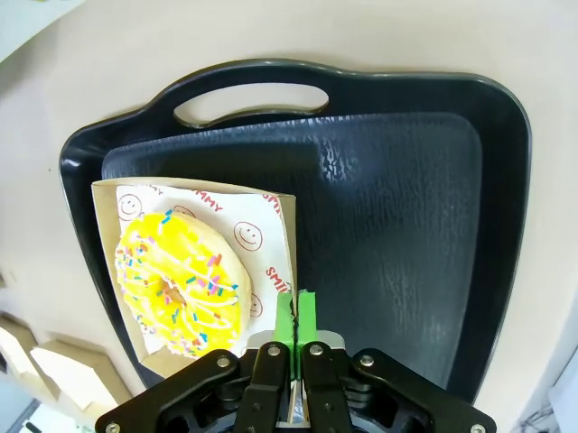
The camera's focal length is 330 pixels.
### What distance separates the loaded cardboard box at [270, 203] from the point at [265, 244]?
20 mm

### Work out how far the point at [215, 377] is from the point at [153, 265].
87 mm

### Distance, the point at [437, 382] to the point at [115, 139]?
297 mm

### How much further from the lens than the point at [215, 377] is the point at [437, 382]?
134 mm

